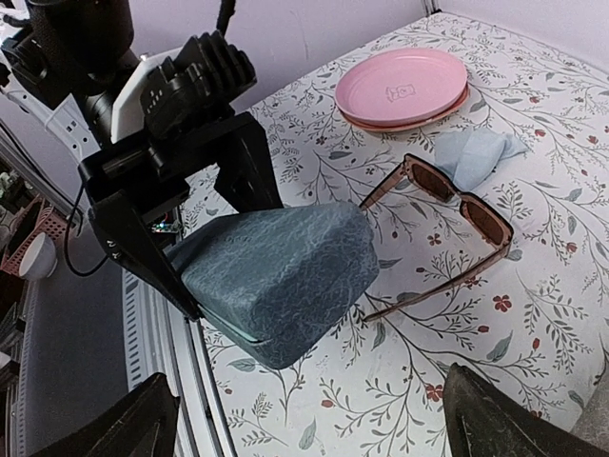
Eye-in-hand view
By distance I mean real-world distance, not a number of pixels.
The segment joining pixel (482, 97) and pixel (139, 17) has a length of 24.1 inches.
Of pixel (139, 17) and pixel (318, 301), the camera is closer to pixel (318, 301).
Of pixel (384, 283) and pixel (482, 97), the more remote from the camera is pixel (482, 97).
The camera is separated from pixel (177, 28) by 20.4 inches.
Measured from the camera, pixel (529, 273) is 9.5 inches away.
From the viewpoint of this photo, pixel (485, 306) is 9.7 inches away.
